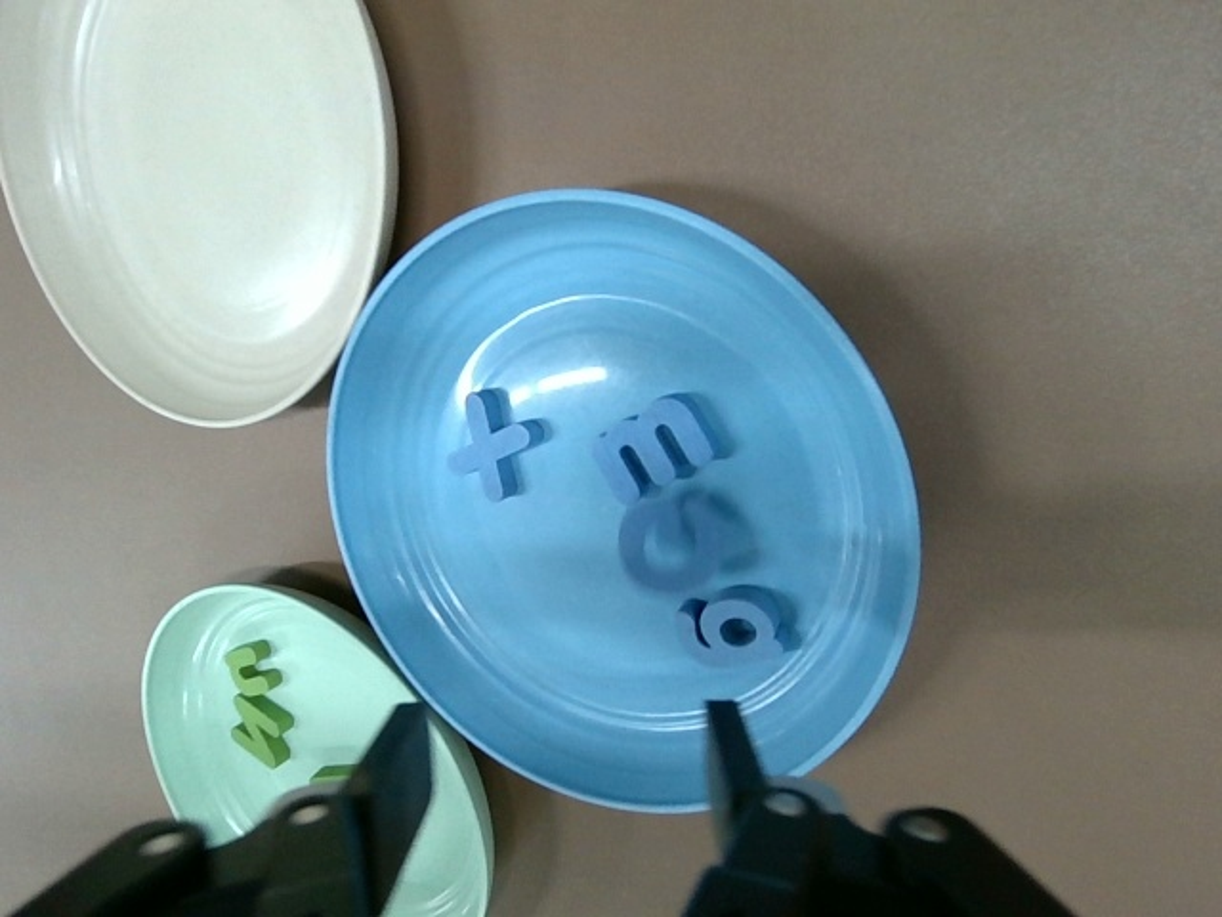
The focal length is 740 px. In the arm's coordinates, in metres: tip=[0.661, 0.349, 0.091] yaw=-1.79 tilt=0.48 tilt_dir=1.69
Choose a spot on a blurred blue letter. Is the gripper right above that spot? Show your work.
Blurred blue letter: at (673, 543)
Going straight down, the gripper lands at: (689, 589)
Error right in the image ≈ -0.005 m
Error up in the image ≈ 0.014 m
Image right, in the arm's axes = (cos(yaw), sin(yaw)) = (cos(-1.79), sin(-1.79)) = (-0.217, -0.976)
Image up, in the arm's axes = (-sin(yaw), cos(yaw)) = (0.976, -0.217)
Move = error right × image right + error up × image up = -0.005 × (-0.217, -0.976) + 0.014 × (0.976, -0.217) = (0.015, 0.002) m
New position = tip + move = (0.661, 0.349) + (0.015, 0.002) = (0.676, 0.351) m
Distance to move = √(0.015² + 0.002²) = 0.015 m
Lined up (within 0.02 m)? 0.015 < 0.02, so yes
